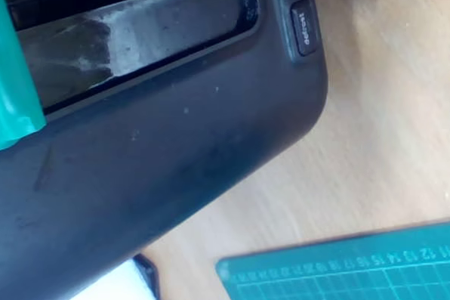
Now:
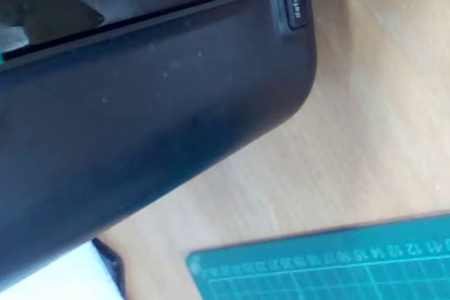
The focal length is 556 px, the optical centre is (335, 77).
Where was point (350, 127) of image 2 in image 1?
[363, 140]
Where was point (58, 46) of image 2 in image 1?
[91, 96]
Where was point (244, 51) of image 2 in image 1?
[258, 80]
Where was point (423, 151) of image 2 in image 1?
[433, 161]
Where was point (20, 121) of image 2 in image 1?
[60, 165]
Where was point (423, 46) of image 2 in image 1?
[427, 63]
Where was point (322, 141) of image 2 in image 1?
[337, 153]
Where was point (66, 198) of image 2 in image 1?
[104, 230]
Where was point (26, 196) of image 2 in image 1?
[70, 231]
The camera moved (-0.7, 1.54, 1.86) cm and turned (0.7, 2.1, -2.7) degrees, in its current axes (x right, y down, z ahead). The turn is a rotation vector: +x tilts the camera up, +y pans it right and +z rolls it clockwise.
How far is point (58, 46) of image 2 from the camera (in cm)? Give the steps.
In image 1: (91, 96)
Lens distortion: small
Without the rotation = (91, 96) rotated by (-0.7, -2.1, 2.7) degrees = (65, 91)
Disparity in y = 91 − 46 = 45 px
Pixels from centre = 91 − 77 = 14 px
Depth = (focal length × move down − pixels from centre × move ahead) ÷ disparity = (556 × 1.54 − 14 × 1.86) ÷ 45 = (856.24 − 26.04) ÷ 45 = 830.2 ÷ 45 = 18.4 cm
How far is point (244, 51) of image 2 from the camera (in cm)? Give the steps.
In image 1: (258, 80)
Lens distortion: small
Without the rotation = (258, 80) rotated by (-0.7, -2.1, 2.7) degrees = (237, 83)
Disparity in y = 83 − 51 = 32 px
Pixels from centre = 83 − 77 = 6 px
Depth = (focal length × move down − pixels from centre × move ahead) ÷ disparity = (556 × 1.54 − 6 × 1.86) ÷ 32 = (856.24 − 11.16) ÷ 32 = 845.08 ÷ 32 = 26.4 cm
